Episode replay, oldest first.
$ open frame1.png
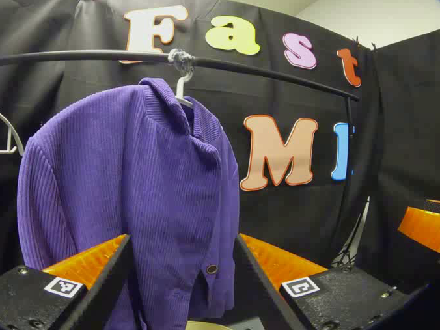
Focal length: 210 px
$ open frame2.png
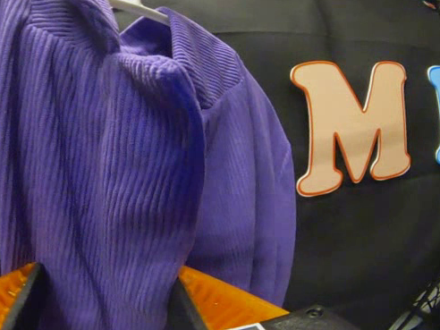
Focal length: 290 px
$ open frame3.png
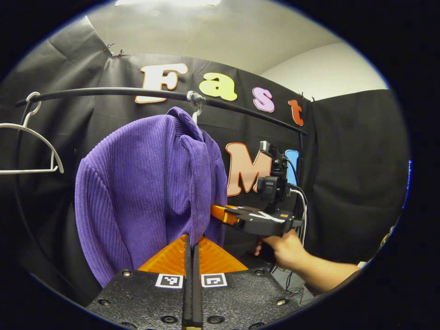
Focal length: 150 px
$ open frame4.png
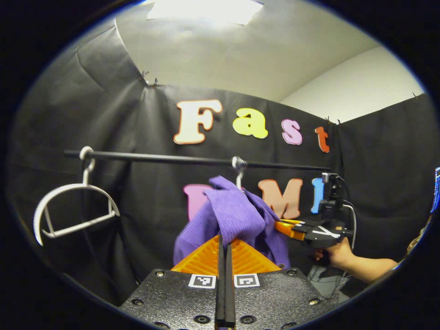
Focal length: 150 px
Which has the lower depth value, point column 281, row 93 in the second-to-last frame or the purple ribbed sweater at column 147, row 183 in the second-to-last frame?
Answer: the purple ribbed sweater at column 147, row 183 in the second-to-last frame
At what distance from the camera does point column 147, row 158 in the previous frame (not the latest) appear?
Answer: roughly 0.135 metres
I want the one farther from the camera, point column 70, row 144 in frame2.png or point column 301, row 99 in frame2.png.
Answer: point column 301, row 99 in frame2.png
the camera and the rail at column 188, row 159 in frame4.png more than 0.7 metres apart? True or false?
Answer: false
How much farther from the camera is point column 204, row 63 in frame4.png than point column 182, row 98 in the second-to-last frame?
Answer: 1.132 metres
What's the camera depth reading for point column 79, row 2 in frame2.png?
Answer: roughly 0.086 metres
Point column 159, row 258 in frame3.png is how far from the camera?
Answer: roughly 0.082 metres
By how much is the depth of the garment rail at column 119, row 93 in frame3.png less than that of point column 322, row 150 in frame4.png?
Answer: 0.698 metres
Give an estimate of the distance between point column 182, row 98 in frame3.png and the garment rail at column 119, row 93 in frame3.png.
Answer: roughly 0.120 metres
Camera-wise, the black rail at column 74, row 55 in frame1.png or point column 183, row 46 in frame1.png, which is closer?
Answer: the black rail at column 74, row 55 in frame1.png
